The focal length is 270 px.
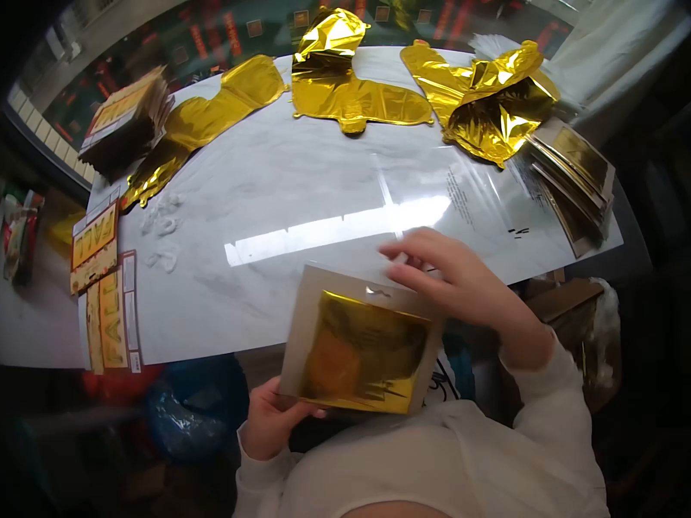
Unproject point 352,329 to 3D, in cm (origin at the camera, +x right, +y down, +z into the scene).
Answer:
(0.7, 8.1, 30.2)

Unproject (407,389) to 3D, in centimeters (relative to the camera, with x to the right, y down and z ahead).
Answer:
(7.7, 16.7, 30.3)

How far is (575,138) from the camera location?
0.373m

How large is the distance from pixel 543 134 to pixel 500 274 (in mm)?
341

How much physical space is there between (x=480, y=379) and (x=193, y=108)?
3.078 feet

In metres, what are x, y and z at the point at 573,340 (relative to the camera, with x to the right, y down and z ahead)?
(0.796, 0.280, 0.644)

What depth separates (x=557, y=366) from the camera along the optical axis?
224mm

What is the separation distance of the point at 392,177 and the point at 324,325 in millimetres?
234

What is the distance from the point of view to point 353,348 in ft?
0.981

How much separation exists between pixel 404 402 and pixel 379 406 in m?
0.033

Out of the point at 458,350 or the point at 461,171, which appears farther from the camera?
the point at 458,350

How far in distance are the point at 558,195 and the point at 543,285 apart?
0.703 meters

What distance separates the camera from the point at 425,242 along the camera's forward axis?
264 millimetres

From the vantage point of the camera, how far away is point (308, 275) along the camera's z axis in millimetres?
310

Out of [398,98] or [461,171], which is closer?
[461,171]

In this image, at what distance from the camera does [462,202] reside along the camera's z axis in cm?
37.1

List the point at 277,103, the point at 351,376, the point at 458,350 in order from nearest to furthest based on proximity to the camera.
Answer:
the point at 351,376 < the point at 277,103 < the point at 458,350

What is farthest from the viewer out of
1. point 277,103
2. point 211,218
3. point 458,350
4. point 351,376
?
point 458,350

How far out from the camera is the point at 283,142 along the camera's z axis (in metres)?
0.398

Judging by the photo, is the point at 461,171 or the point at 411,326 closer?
the point at 411,326

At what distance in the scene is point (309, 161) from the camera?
384mm

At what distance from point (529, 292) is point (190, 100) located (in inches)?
51.15

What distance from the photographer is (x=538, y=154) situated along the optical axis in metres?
0.382
